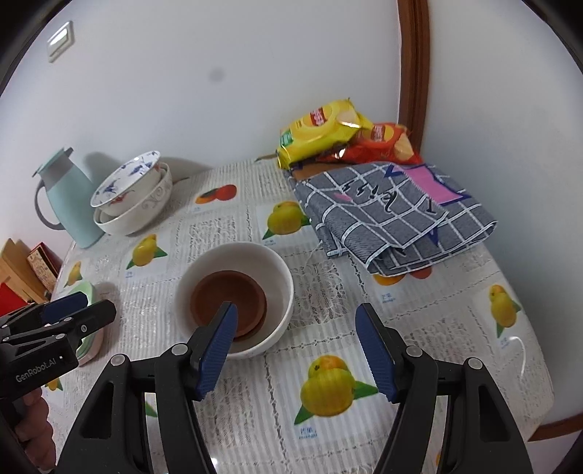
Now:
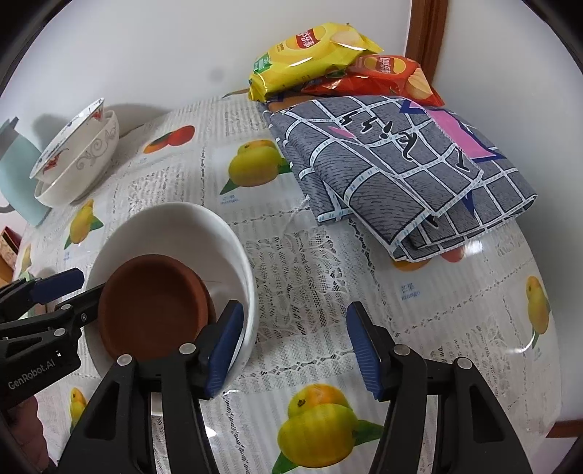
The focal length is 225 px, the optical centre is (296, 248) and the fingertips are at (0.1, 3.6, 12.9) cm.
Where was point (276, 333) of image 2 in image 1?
[301, 322]
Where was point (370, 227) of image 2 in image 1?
[357, 258]
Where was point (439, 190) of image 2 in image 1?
[407, 231]
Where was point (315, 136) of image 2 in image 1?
[325, 202]
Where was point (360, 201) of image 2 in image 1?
[349, 242]
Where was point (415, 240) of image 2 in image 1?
[388, 264]
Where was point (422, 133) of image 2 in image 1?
[401, 190]
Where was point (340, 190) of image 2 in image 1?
[339, 236]
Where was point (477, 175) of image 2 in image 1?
[442, 215]
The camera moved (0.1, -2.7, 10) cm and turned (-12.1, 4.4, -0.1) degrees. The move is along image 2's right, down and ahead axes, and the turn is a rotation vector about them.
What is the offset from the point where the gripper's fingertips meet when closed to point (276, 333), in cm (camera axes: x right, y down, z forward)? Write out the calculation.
In image 1: (301, 322)
Lens distortion: small
Without the rotation = (301, 322) rotated by (12.1, -4.4, 0.1) degrees = (284, 272)
Shift in y = 272 - 333 = -61 px
Pixels from centre = 272 - 248 = 24 px
Depth = (focal length × move down - pixels from centre × move ahead) / shift = (225 × (-2.7) - 24 × 10) / (-61) = (-607.5 - 240) / (-61) = -847.5 / (-61) = 13.9 cm
Right of the camera ≈ -1.3 cm
Down from the camera ≈ 5.5 cm
From the fingertips = (right, down, depth) - fingertips = (-1.3, 5.5, 13.9) - (0.1, 3.6, 12.9) = (-1.4, 1.9, 1.0) cm
Would closing now pinch that exact spot? no
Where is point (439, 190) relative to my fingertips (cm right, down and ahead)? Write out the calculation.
In image 1: (407, 231)
Lens distortion: too large to triangulate
Estimated depth ≈ 15.1 cm
Right of the camera ≈ 11.7 cm
Down from the camera ≈ -4.7 cm
From the fingertips = (right, down, depth) - fingertips = (11.7, -4.7, 15.1) - (0.1, 3.6, 12.9) = (11.6, -8.3, 2.2) cm
Would closing now pinch that exact spot? no
